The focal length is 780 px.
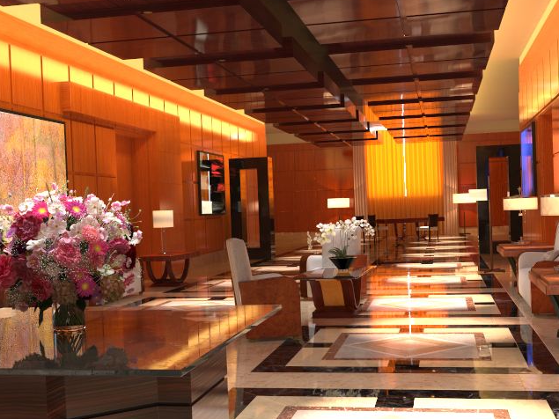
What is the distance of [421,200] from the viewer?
29561 mm

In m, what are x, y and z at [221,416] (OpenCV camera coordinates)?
(-0.26, 0.92, 3.43)

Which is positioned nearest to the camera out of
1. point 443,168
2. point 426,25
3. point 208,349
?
point 208,349

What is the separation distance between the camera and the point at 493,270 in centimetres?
1344

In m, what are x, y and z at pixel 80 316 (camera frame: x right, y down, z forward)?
(-0.87, 0.47, 3.41)

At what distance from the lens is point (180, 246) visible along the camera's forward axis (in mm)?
15554

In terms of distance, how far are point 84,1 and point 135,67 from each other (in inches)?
249

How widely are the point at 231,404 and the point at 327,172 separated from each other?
84.2 ft

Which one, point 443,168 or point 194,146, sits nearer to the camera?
point 194,146

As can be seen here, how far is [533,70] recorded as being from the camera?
13782mm

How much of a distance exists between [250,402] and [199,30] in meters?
5.08

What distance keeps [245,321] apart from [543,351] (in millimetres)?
3711

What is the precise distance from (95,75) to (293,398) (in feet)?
27.9

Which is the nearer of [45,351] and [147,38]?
[45,351]

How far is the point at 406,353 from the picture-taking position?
21.2 ft

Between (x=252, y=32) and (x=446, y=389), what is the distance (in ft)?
17.2

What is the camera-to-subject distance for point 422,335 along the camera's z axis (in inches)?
287

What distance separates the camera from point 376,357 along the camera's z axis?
6318mm

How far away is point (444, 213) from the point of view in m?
29.3

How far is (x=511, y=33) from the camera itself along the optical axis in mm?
13844

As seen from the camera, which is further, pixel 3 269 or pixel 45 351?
pixel 3 269

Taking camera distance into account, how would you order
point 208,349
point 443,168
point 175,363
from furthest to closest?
point 443,168 → point 208,349 → point 175,363

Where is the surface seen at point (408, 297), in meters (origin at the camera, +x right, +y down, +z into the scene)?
(1.70, 1.16, 10.32)
